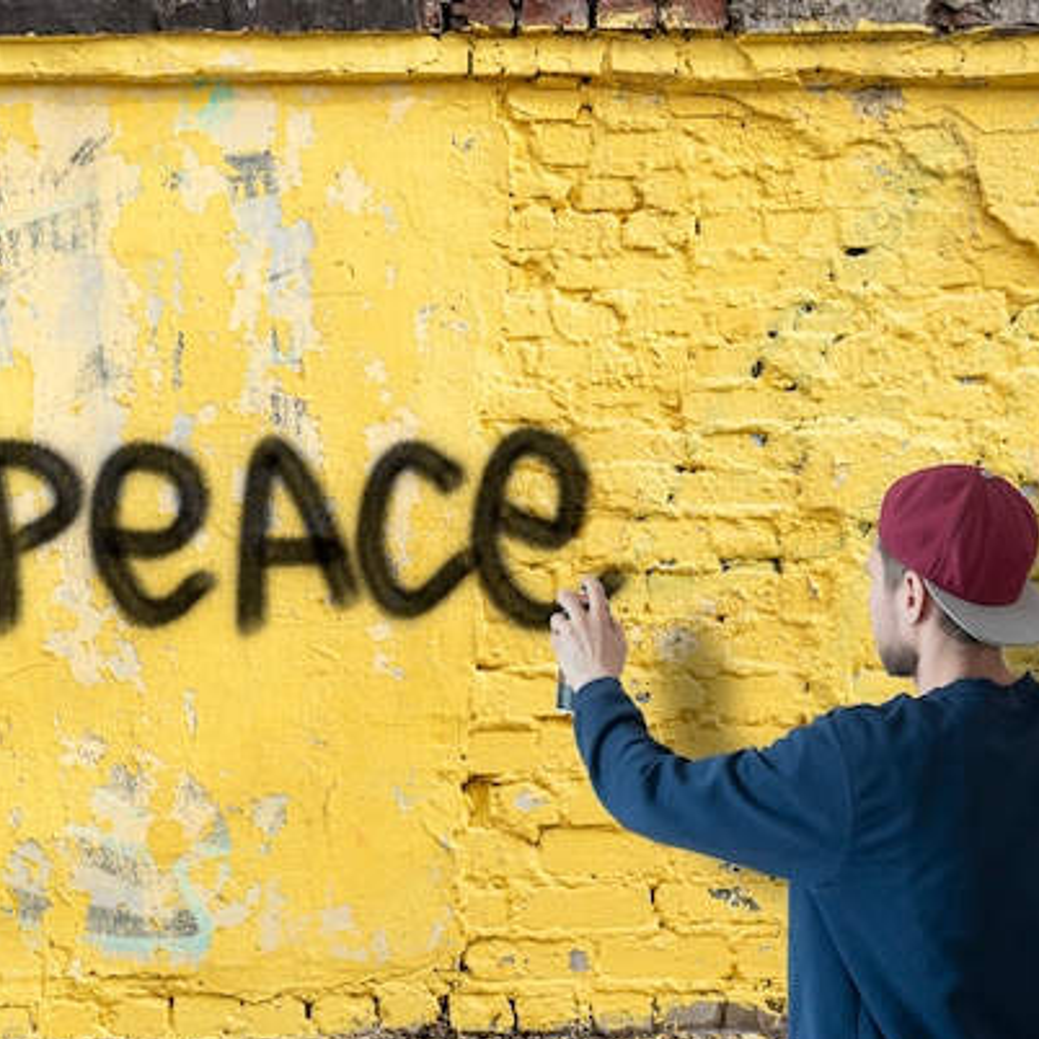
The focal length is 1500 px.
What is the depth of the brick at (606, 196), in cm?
327.7
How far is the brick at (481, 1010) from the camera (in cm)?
345.9
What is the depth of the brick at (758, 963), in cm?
347.5
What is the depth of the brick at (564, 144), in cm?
325.8
